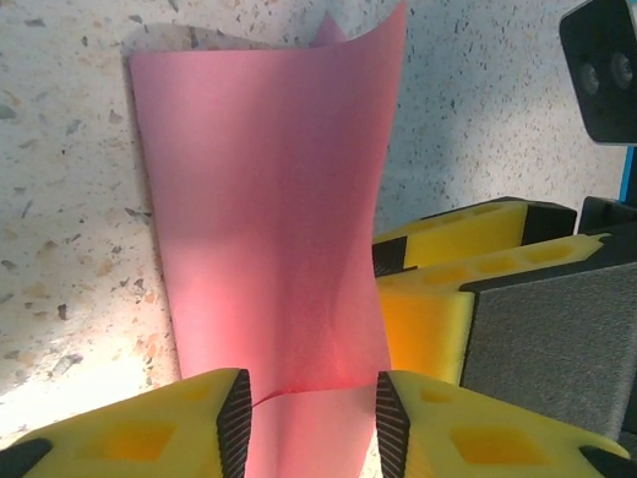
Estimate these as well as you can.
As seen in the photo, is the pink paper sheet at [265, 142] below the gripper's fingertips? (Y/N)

N

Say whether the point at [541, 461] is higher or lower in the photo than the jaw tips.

lower

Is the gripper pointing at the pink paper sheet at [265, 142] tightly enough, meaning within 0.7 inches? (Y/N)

N

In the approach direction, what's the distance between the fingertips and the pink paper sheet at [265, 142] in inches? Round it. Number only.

2

